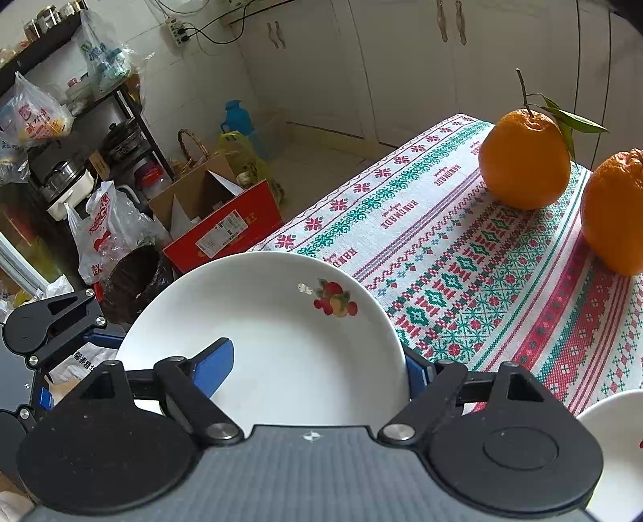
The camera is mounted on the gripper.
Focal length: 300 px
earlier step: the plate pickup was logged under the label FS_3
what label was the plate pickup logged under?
it was logged under FS_3.
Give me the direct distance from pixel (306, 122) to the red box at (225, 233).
Around 100.8 cm.
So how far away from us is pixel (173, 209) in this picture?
Around 88.0 cm.
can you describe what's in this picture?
a black and grey gripper is at a white plate with a fruit design, beside a table with a patterned cloth and two oranges, with a cluttered shelf, a cardboard box and white cabinets behind.
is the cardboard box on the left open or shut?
the box is open at the top.
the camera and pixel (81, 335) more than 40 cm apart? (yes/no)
No.
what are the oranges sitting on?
the patterned tablecloth
